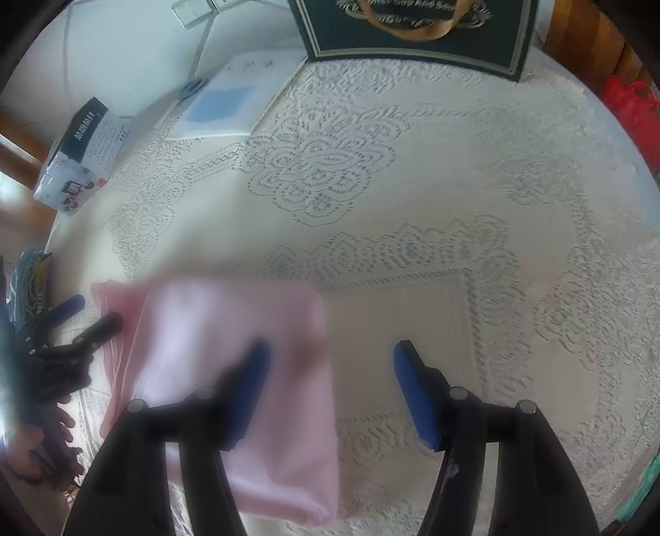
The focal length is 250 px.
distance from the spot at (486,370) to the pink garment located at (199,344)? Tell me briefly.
approx 19 cm
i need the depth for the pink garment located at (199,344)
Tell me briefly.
Estimated at 15 cm.
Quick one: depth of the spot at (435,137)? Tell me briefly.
That's 18 cm.
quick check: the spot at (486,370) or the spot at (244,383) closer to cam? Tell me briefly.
The closer one is the spot at (244,383).
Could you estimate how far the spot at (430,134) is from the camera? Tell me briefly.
Approximately 18 cm.
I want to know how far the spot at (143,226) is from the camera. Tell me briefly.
It's 24 cm away.
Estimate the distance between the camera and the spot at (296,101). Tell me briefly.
Estimated at 22 cm.
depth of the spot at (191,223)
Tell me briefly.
The camera is 21 cm from the spot at (191,223).
